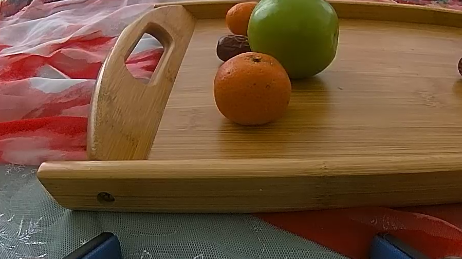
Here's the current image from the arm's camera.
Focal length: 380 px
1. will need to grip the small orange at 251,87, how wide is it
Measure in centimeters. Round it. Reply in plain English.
The small orange at 251,87 is approximately 4 centimeters in width.
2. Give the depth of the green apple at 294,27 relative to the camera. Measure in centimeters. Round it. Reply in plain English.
The green apple at 294,27 appears at a camera distance of 22 centimeters.
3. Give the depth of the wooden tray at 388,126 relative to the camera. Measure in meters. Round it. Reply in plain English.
The z-distance from the camera to the wooden tray at 388,126 is 0.20 meters.
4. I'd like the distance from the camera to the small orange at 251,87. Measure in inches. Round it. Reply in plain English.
The depth of the small orange at 251,87 is 7 inches.
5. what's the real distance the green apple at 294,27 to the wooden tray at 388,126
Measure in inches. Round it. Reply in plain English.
Between the green apple at 294,27 and the wooden tray at 388,126, the distance is 3 inches.
